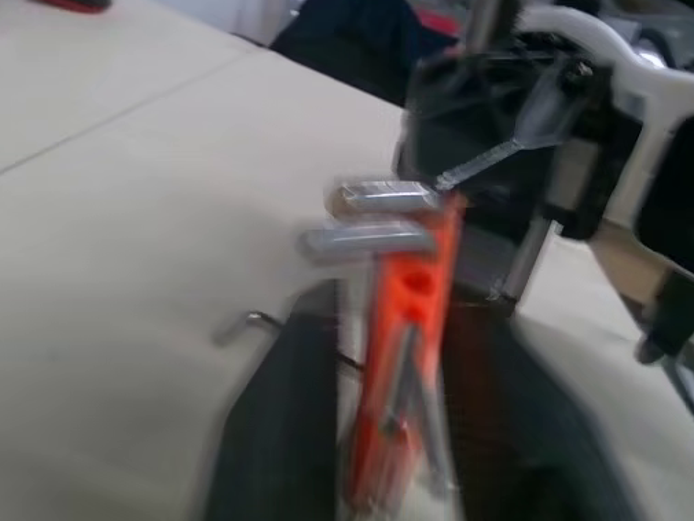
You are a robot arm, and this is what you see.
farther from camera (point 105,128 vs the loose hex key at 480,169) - Point 105,128
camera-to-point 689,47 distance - 21.0 cm
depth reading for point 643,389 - 30.5 cm
